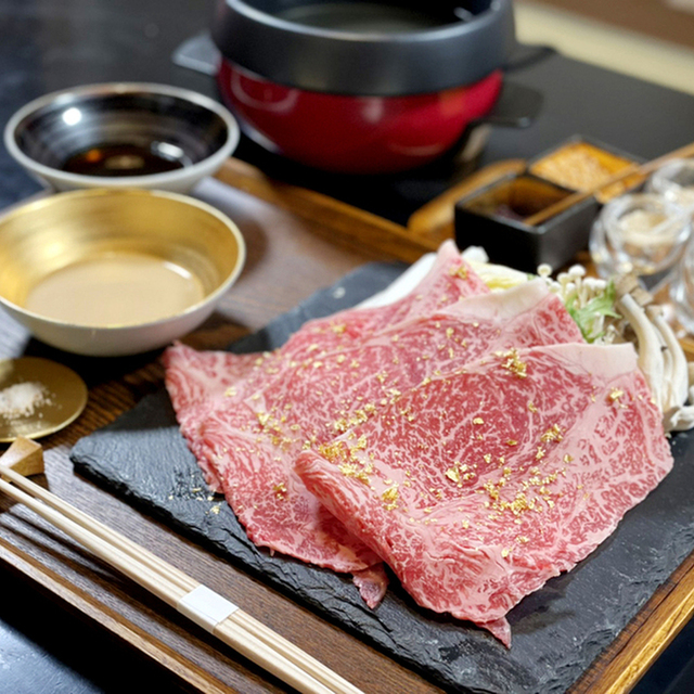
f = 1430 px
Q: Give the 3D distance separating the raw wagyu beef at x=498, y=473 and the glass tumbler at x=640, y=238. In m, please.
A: approx. 0.203 metres
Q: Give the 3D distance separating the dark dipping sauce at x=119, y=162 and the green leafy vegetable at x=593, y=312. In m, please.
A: approx. 0.321 metres
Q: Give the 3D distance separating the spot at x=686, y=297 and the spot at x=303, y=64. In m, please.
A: approx. 0.248 metres
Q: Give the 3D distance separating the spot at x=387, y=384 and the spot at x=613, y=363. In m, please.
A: approx. 0.104 metres
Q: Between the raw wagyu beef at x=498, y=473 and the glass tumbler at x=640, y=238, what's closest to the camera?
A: the raw wagyu beef
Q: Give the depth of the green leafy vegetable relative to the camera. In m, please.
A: approx. 0.680 metres
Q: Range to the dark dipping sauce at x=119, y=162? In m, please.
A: approx. 0.853 metres
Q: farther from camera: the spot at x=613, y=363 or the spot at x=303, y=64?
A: the spot at x=303, y=64
